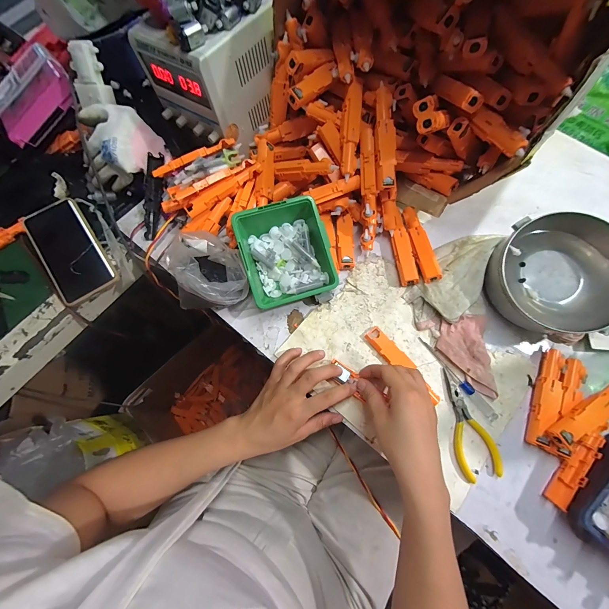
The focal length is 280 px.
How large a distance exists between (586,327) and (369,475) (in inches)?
13.20

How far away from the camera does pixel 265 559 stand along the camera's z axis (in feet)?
1.018

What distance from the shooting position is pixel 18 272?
0.434 m

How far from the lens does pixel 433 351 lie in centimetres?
37.9

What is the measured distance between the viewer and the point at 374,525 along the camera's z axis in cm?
38.9

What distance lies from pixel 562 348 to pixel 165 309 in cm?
106.4

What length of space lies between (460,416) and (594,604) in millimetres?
220

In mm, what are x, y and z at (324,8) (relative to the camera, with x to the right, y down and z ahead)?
(28, -401, 385)

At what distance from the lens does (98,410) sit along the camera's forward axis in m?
0.917

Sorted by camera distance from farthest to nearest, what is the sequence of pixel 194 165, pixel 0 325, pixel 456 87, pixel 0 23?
pixel 0 23 > pixel 0 325 > pixel 194 165 > pixel 456 87

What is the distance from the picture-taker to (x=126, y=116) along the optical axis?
39.0 cm

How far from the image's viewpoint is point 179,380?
870 mm

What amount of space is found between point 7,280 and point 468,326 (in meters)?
0.671

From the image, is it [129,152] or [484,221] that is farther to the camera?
[484,221]

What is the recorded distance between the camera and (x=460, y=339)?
1.226 feet

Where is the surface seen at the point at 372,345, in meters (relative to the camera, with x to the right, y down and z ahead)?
(0.089, 0.053, 0.371)

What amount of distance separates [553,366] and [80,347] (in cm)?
110.0

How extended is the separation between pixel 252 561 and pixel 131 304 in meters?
0.845

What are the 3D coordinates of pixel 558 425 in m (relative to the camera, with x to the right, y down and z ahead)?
(0.294, 0.140, 0.330)

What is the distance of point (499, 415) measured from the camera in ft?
1.162

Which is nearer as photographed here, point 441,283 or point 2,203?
point 441,283

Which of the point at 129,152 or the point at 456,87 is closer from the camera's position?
the point at 456,87

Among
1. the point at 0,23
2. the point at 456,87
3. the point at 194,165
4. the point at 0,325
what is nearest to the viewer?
the point at 456,87
